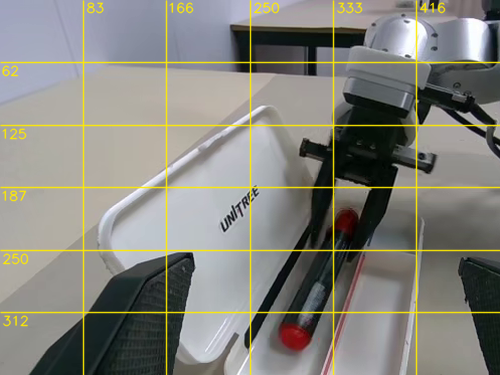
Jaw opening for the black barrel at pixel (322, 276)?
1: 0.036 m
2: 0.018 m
2
